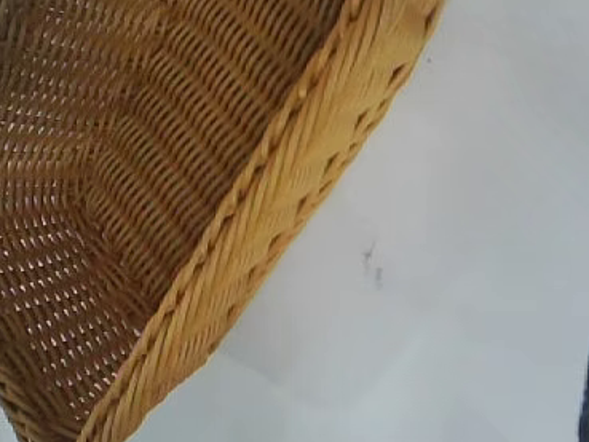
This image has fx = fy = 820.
Give an estimate of the distance between the point at (345, 264) and the basket at (185, 107). Use cm. Answer: approximately 11.9 cm
What distance is the basket at (185, 107) from the camera at in cm? Answer: approximately 40.4 cm
What's the distance between the point at (37, 75) and the point at (377, 254) in cm? Answer: approximately 19.1 cm
Camera-to-point at (377, 254) range in cm? Answer: approximately 34.3 cm
the depth at the point at (345, 264) in cm? Answer: approximately 35.3 cm
